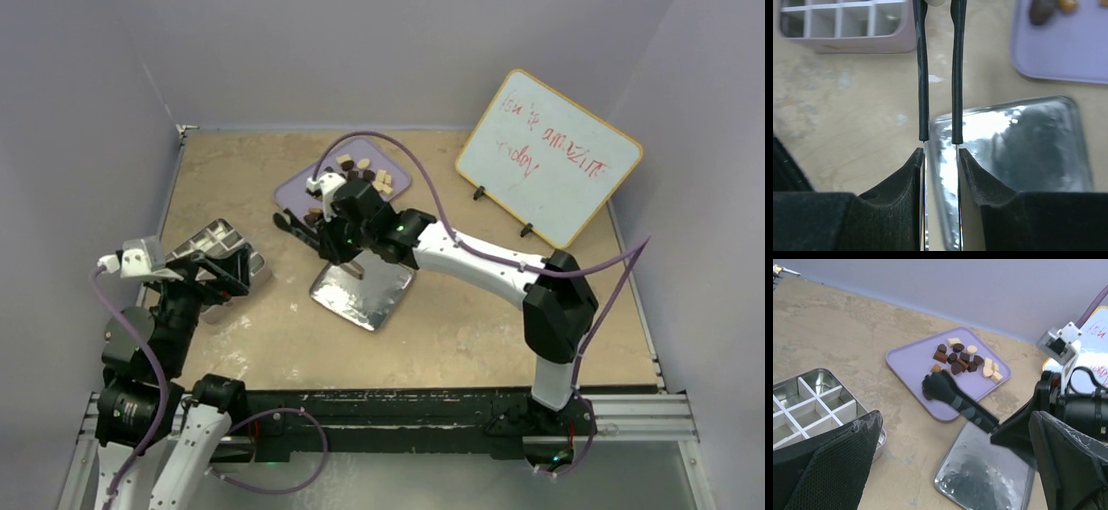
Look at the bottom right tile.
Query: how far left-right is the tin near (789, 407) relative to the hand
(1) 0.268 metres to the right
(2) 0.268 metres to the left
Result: (2) 0.268 metres to the left
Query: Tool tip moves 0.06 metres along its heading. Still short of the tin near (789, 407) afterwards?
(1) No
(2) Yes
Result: (2) Yes
